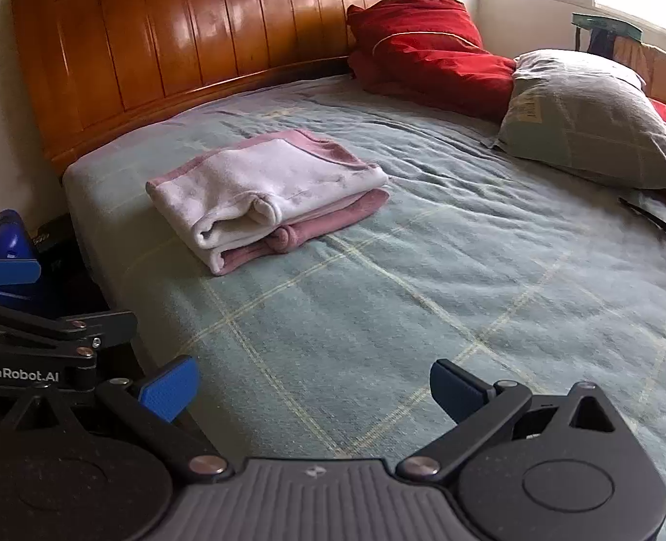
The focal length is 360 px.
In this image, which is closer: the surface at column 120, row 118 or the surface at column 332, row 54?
the surface at column 120, row 118

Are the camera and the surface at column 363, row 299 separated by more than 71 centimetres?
no

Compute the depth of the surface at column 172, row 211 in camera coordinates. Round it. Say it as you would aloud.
thirty-nine centimetres

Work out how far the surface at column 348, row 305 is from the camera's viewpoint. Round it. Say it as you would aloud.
thirty-one centimetres

